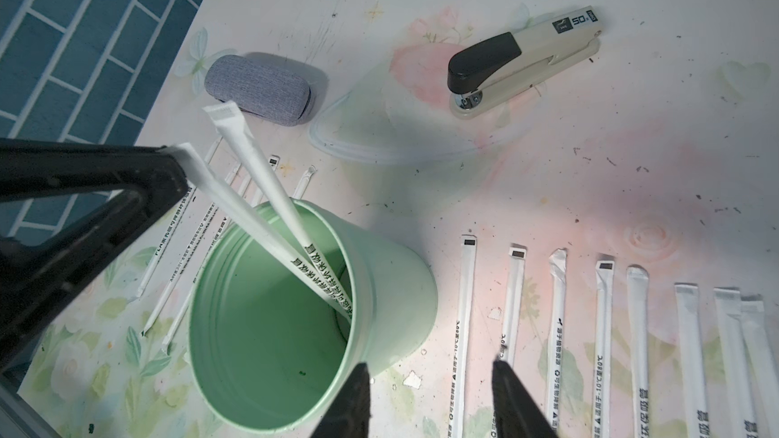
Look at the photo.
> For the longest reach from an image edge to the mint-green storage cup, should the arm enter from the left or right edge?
Right.
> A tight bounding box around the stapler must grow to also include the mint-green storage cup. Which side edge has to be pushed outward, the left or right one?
Left.
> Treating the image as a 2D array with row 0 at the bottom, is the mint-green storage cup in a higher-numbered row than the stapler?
No.
